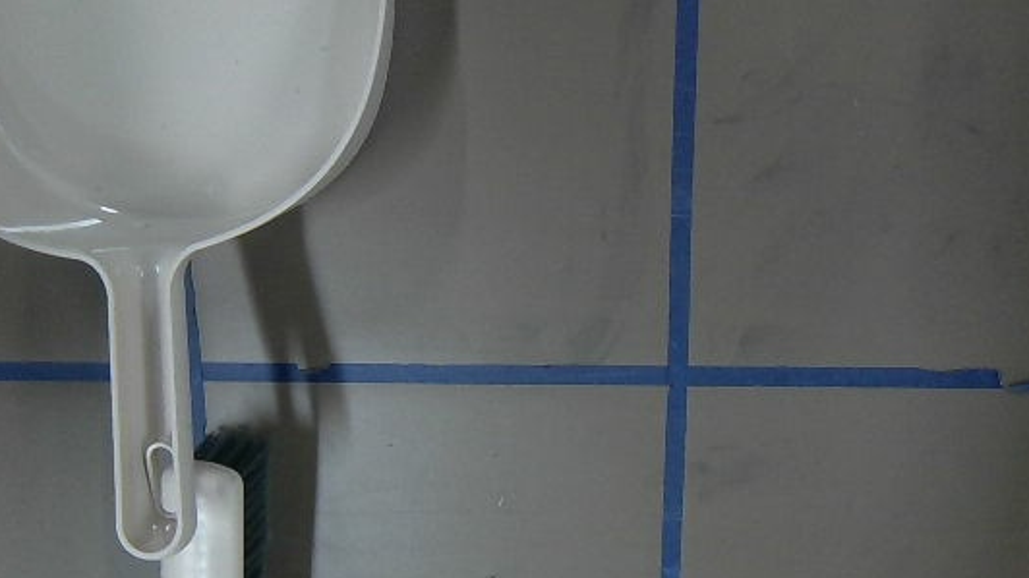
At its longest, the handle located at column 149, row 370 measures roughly 4.9 in.
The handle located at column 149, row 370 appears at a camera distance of 14.7 in.
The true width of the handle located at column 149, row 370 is 1.2 in.
